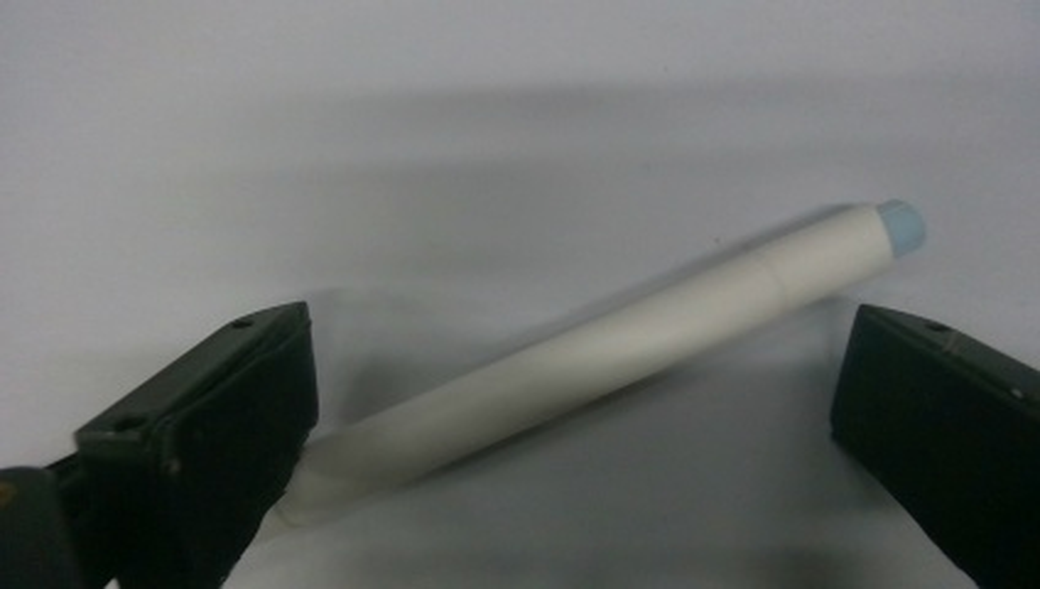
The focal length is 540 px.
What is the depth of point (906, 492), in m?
0.072
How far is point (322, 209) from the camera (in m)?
0.112
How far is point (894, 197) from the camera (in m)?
0.106
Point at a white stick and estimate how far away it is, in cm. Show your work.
Location: (572, 369)
Edge pixels: (572, 333), (599, 396)
Size in pixels = √((599 − 572)² + (396 − 333)²) = 69 px
Real size ≈ 1.2 cm
Depth = focal length × real size ÷ size in pixels = 540 × 1.2 ÷ 69 = 9.4 cm
